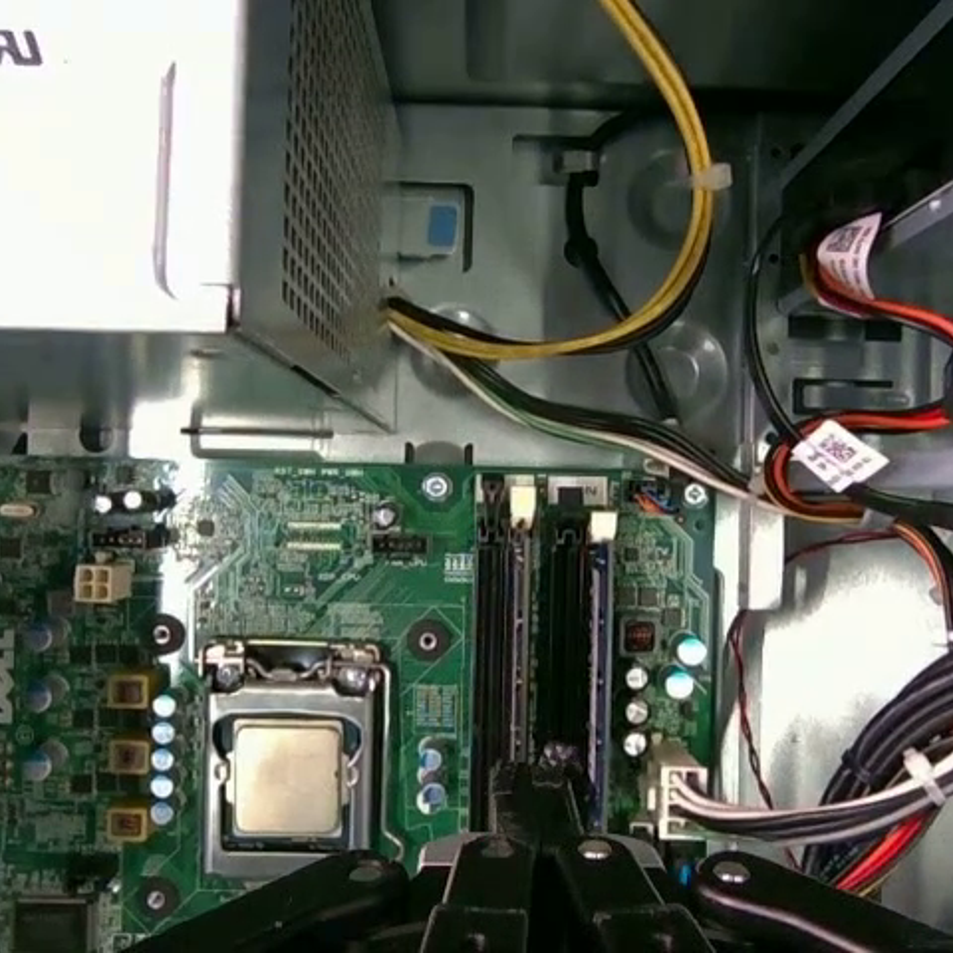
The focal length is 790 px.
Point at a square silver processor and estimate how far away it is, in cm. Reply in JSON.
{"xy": [288, 793], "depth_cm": 21.6}
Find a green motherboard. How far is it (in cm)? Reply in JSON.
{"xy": [72, 703], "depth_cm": 22.2}
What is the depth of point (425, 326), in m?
0.205
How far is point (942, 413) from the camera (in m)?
0.156
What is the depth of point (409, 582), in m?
0.223
